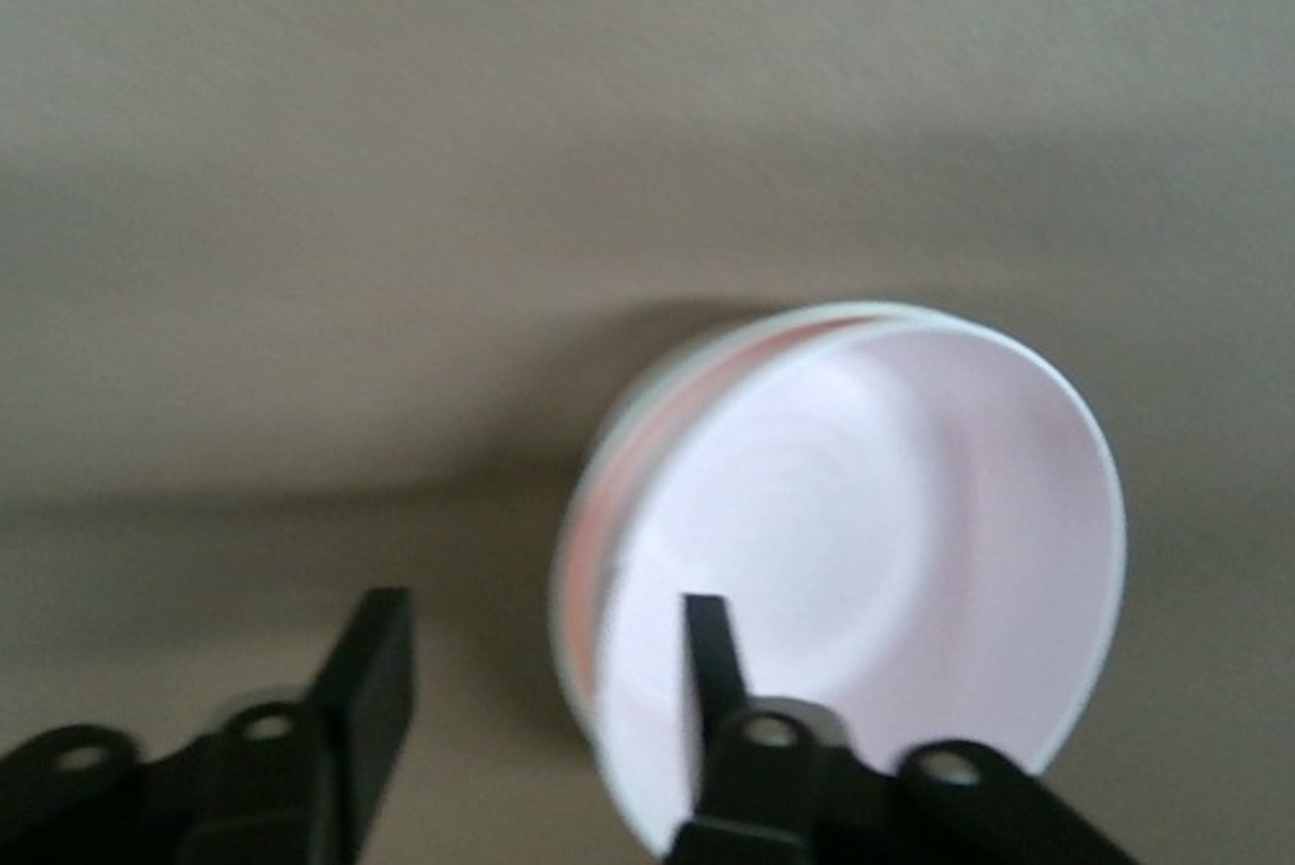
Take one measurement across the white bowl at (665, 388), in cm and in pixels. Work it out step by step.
Real span ≈ 12.1 cm
Edges: (551, 619), (1123, 497)
Span in the image = √((1123 − 551)² + (619 − 497)²) = 585 px
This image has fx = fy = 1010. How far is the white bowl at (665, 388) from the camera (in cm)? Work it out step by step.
Distance = focal length × real span ÷ span in the image = 1010 × 12.1 ÷ 585 = 20.9 cm
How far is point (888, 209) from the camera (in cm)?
23.4
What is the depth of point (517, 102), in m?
0.218
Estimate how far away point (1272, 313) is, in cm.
25.3
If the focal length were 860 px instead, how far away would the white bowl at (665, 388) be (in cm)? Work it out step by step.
Distance = focal length × real span ÷ span in the image = 860 × 12.1 ÷ 585 = 17.8 cm
